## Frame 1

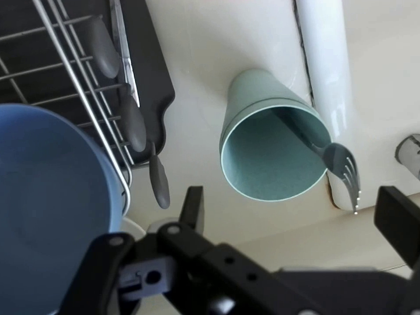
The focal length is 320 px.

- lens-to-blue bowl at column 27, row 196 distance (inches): 12.6
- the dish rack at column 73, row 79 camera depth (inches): 9.3
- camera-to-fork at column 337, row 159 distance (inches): 9.2
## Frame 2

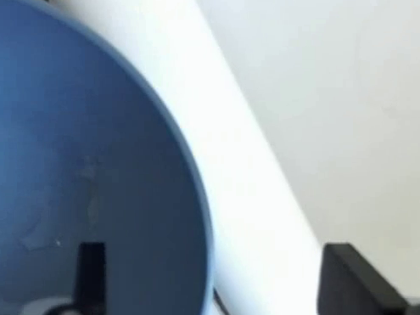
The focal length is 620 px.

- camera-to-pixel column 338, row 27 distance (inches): 17.1
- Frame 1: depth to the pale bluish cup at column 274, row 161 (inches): 11.8
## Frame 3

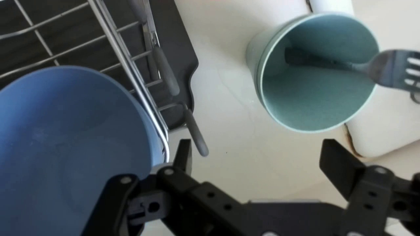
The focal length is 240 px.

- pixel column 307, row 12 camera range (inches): 11.3
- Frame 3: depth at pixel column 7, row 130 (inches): 8.5
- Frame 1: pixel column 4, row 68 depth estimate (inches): 12.0
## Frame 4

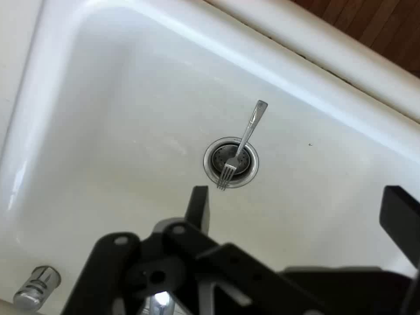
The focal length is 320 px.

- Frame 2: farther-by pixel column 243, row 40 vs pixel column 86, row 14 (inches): 7.8
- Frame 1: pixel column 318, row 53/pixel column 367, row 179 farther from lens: pixel column 367, row 179
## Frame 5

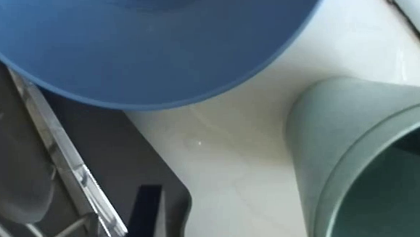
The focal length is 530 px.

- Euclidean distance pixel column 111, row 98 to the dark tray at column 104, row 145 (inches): 2.4
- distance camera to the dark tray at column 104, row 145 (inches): 10.8
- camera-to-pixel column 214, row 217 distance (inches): 11.9
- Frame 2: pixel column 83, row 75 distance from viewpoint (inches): 7.6
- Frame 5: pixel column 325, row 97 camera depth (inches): 9.9
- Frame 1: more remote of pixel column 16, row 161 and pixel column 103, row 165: pixel column 16, row 161
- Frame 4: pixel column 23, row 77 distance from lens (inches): 16.8
